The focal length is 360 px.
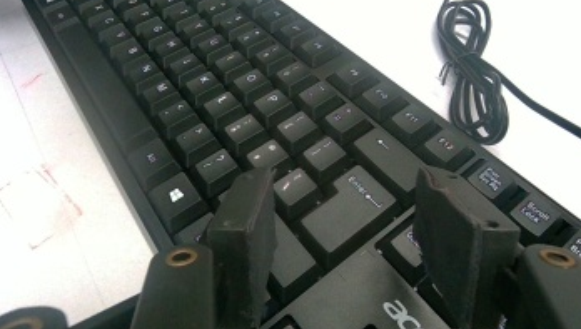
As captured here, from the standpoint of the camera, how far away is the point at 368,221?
0.13m

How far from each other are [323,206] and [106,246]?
3.68 inches

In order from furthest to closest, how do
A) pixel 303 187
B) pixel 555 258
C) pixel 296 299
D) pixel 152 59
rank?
pixel 152 59
pixel 303 187
pixel 296 299
pixel 555 258

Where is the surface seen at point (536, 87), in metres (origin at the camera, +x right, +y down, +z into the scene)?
(0.136, -0.043, 0.192)

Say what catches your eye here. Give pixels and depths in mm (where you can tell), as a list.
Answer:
- coiled cable (469,67)
- Enter key (348,212): 131 mm

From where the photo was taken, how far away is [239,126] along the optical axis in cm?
16.0

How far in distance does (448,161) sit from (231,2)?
0.536ft

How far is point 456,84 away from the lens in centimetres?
19.1

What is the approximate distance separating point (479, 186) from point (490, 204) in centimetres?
6.2

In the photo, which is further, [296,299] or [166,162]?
[166,162]

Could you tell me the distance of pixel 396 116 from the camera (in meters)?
0.15

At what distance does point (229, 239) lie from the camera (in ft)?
0.24

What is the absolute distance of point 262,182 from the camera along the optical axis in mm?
92

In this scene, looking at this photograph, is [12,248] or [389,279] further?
[12,248]

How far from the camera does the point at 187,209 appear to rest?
0.14 meters

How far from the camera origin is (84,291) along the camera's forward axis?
143 millimetres

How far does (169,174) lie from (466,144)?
4.78 inches

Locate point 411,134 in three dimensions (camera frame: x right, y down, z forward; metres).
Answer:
(0.050, -0.012, 0.147)
